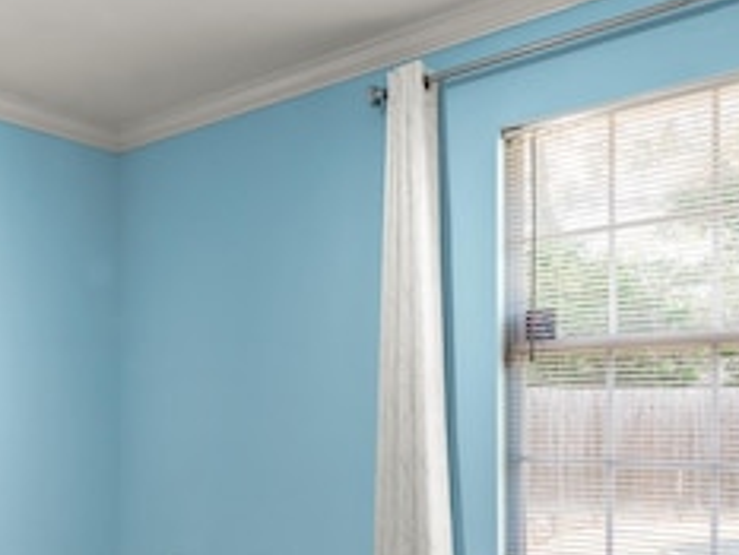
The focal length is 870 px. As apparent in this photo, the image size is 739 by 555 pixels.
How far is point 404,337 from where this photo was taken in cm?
328

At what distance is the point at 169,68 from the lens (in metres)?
3.73

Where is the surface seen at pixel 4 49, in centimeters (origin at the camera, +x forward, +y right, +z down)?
(337, -144, -91)

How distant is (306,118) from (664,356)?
1.70 meters

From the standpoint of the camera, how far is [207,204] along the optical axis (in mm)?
4082

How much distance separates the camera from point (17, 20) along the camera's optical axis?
3143mm

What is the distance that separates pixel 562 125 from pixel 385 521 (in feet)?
4.87

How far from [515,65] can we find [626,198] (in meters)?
0.62

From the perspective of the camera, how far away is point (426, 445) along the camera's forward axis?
3.16 meters

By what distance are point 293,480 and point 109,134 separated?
203 centimetres

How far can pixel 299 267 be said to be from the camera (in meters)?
3.76

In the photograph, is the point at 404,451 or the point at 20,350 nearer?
the point at 404,451

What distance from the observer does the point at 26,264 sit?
3.88 metres

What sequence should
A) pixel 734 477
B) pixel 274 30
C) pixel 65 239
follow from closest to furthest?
1. pixel 734 477
2. pixel 274 30
3. pixel 65 239

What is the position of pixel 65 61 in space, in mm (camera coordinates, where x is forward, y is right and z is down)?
(3552, -1252, -885)

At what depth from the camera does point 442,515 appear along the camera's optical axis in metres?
3.13

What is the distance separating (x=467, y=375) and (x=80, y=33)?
1.91 meters

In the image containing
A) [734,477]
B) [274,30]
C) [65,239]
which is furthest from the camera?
[65,239]

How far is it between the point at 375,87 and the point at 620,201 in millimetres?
1047

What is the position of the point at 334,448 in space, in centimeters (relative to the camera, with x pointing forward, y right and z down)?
(354, -15, 69)

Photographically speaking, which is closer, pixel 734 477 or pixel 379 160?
pixel 734 477

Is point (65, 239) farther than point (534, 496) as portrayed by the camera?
Yes

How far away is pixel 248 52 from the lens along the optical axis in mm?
3658
